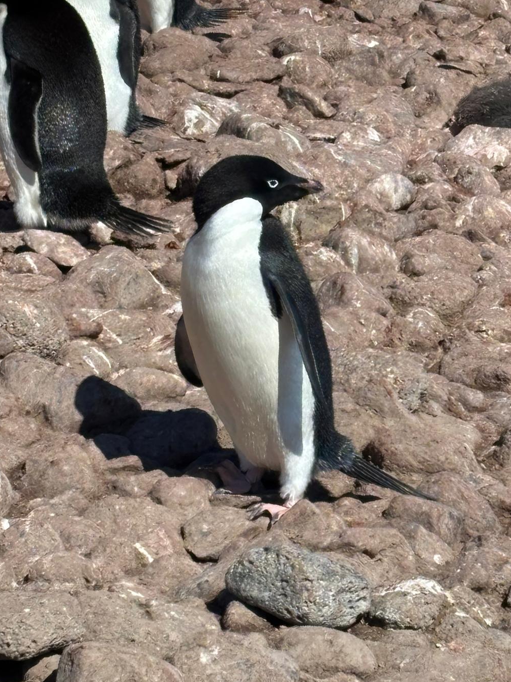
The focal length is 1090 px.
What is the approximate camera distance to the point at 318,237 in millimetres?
6031

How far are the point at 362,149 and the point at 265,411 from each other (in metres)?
3.45

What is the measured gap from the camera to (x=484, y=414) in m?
4.55

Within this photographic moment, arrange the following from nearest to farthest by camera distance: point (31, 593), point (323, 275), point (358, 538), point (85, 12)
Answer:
1. point (31, 593)
2. point (358, 538)
3. point (323, 275)
4. point (85, 12)

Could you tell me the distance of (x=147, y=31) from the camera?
30.1 ft

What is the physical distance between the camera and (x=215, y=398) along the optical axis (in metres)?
4.08

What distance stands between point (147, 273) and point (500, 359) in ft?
5.55

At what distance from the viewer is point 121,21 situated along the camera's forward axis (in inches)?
287

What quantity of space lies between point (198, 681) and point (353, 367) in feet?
7.11

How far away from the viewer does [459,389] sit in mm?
4715

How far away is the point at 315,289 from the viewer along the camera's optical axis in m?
5.41

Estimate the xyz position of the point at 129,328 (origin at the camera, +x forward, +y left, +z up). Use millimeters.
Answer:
(4866, 561, 58)

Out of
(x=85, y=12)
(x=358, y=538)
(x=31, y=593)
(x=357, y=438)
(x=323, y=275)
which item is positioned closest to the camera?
(x=31, y=593)

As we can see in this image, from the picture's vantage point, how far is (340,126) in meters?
7.20

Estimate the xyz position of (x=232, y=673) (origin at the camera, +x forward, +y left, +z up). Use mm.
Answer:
(2534, 54, -768)

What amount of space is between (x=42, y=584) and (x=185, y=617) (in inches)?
16.6

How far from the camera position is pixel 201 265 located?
150 inches

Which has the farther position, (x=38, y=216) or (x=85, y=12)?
(x=85, y=12)

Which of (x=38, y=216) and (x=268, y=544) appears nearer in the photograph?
(x=268, y=544)

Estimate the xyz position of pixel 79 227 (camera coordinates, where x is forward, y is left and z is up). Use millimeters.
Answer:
(5839, 945, 608)

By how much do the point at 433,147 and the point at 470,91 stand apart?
1.08m

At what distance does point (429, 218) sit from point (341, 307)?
144 centimetres

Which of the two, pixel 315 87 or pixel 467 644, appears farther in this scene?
pixel 315 87
